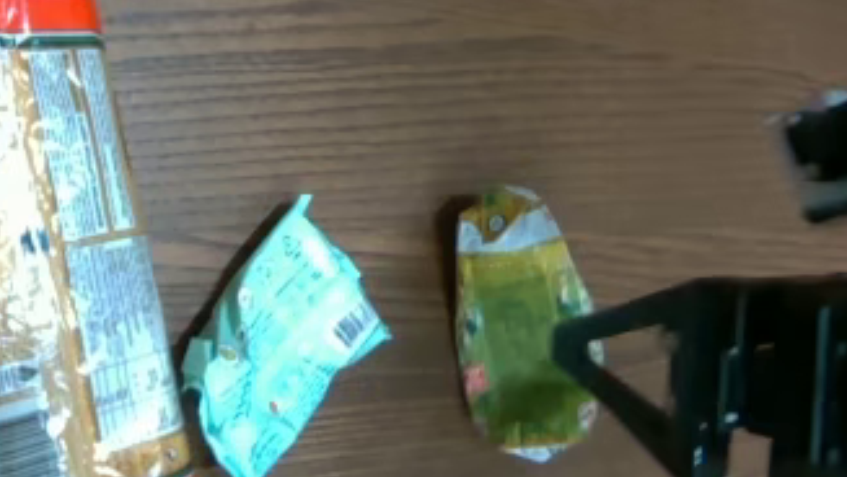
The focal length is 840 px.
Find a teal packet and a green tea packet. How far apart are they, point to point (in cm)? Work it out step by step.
Teal packet: pixel (293, 325), depth ≈ 37.6 cm
Green tea packet: pixel (519, 281), depth ≈ 40.8 cm
Offset in the image plane ≈ 11.0 cm
Depth offset = 40.8 − 37.6 = 3.2 cm
Distance = √(offset in the image plane² + depth offset²) = √(11.0² + 3.2²) = 11.5 cm
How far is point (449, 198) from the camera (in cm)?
45.9
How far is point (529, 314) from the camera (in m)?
0.405
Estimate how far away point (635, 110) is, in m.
0.543
